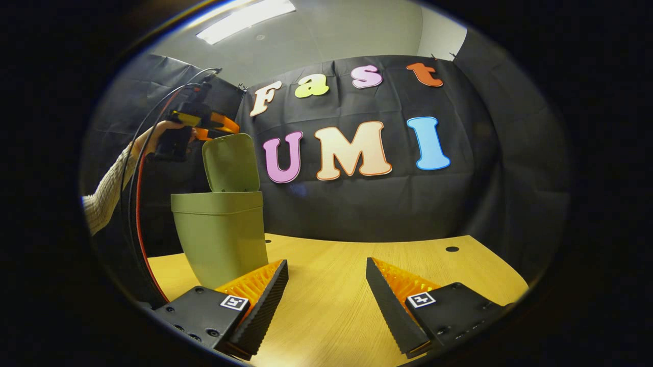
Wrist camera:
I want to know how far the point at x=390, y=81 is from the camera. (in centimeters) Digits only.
70

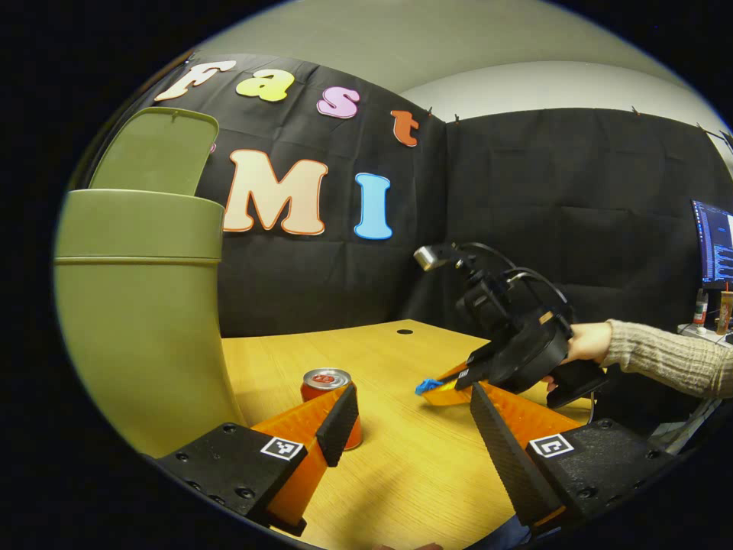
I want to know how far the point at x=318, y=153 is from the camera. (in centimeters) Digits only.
73

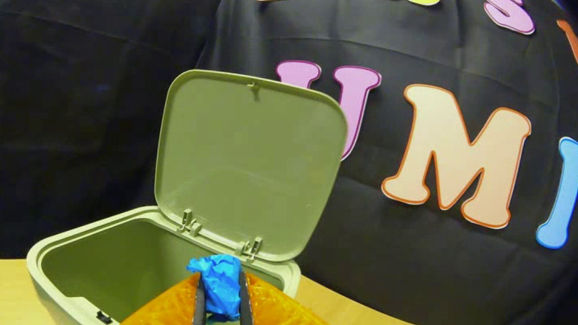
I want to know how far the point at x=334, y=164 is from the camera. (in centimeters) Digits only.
24

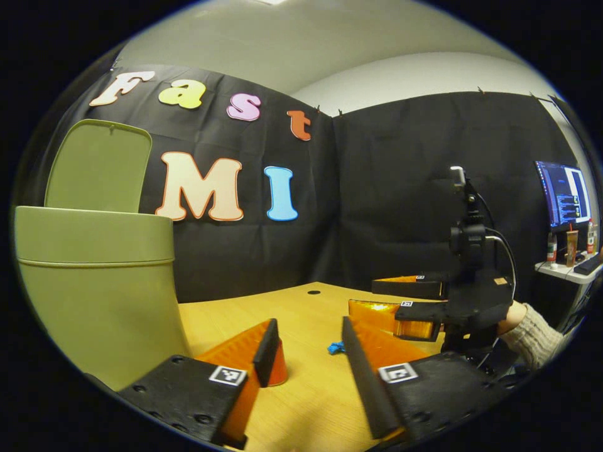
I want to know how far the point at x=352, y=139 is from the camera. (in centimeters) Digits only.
115

